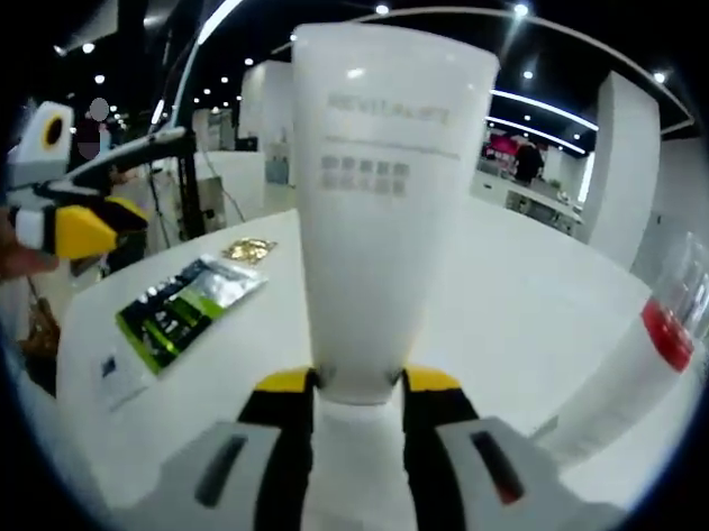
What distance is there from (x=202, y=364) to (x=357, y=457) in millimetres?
136

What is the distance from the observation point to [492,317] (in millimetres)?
239

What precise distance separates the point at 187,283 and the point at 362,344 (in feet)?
0.777

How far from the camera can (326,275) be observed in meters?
0.071

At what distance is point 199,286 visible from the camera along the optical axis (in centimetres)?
21.8

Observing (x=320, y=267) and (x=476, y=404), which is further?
(x=476, y=404)

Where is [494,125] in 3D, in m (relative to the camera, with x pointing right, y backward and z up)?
(2.980, -3.694, 3.004)

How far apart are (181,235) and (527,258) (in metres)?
1.863

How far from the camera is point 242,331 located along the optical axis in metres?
0.189

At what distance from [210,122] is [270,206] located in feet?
9.380

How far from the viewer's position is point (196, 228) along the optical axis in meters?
0.571

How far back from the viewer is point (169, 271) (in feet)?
0.770

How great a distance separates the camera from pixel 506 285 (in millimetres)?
303

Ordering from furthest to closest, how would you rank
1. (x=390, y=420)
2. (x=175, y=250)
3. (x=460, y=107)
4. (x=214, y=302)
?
(x=175, y=250) > (x=214, y=302) > (x=390, y=420) > (x=460, y=107)

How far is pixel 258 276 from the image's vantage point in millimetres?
256

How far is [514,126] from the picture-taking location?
3.483 metres

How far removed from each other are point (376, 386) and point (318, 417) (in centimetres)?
6.6

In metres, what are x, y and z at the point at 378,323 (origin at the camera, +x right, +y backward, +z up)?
(0.008, -0.077, -0.020)

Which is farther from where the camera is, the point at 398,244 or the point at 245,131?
the point at 245,131

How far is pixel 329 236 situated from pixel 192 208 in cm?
67.0

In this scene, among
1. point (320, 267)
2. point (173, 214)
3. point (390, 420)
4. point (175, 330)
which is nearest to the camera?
point (320, 267)

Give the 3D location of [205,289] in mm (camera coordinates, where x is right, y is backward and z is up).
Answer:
(-162, -218, -26)

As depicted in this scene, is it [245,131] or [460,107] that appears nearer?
[460,107]
